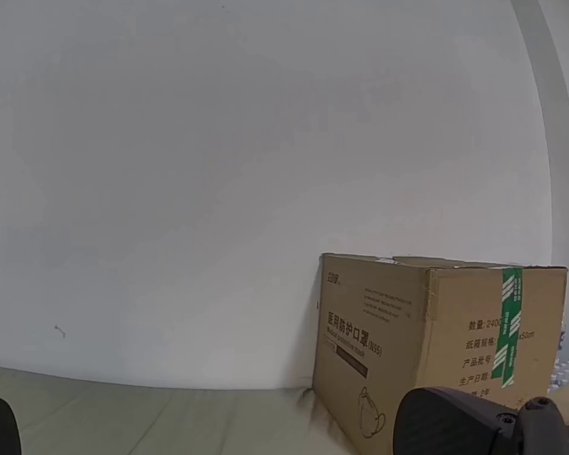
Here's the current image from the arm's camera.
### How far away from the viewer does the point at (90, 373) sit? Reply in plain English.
Relative to the camera, the point at (90, 373) sits at a depth of 1003mm.

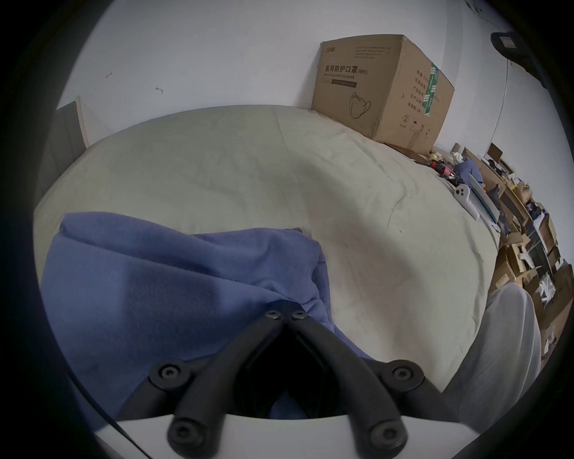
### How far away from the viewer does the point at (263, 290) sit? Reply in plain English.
Relative to the camera, the point at (263, 290) sits at a depth of 120mm.

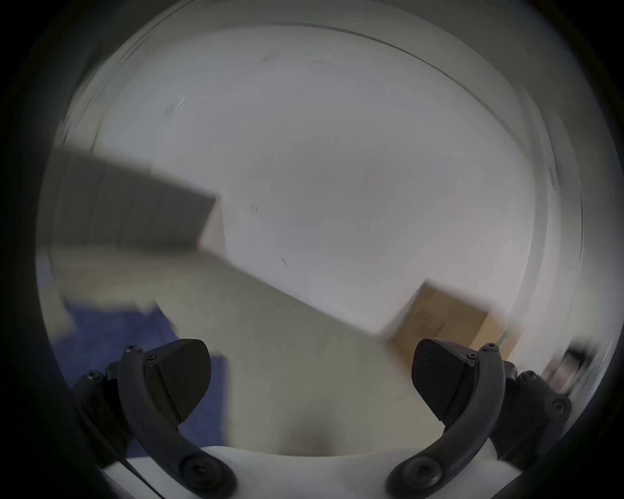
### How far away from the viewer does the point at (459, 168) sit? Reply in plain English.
Relative to the camera, the point at (459, 168) sits at a depth of 1075mm.

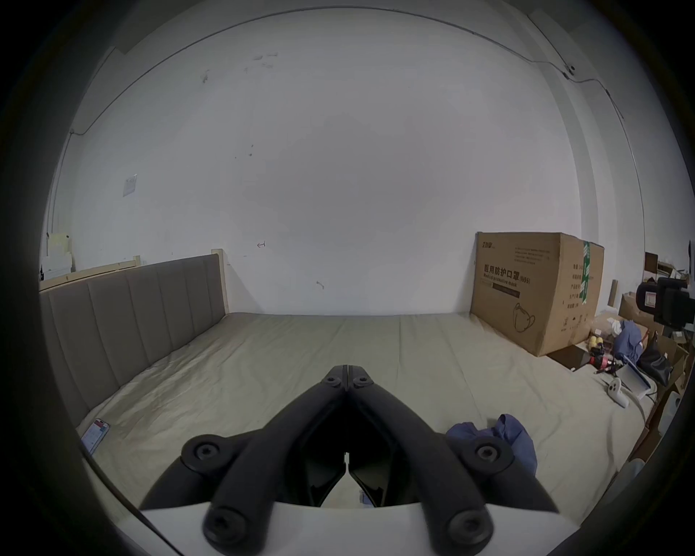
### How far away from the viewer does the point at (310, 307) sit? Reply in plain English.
Relative to the camera, the point at (310, 307) sits at a depth of 1150mm.

